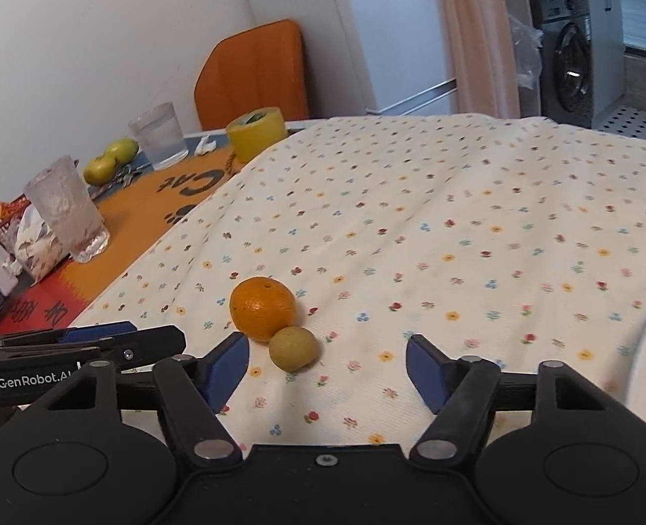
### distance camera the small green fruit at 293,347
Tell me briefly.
It's about 21.1 cm away.

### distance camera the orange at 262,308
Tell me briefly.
It's about 22.5 cm away.

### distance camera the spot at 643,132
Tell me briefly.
It's about 149.3 cm away.

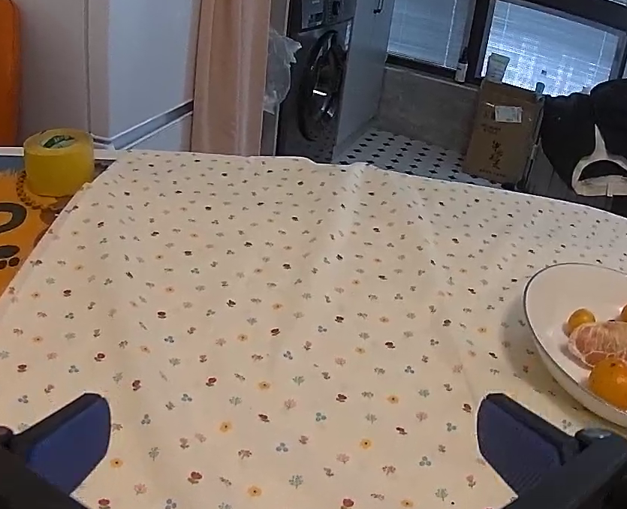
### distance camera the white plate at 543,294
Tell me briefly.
It's about 45.5 cm away.

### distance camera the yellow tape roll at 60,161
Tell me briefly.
It's about 54.4 cm away.

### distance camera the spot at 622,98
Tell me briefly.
It's about 124.5 cm away.

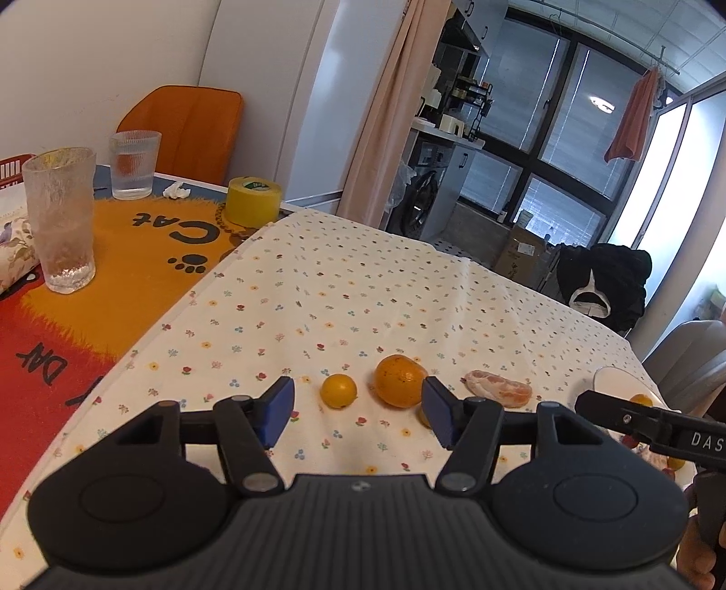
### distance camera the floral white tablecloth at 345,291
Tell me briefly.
It's about 37.3 cm away.

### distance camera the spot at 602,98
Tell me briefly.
It's about 180.0 cm away.

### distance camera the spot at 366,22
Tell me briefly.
It's about 75.9 cm away.

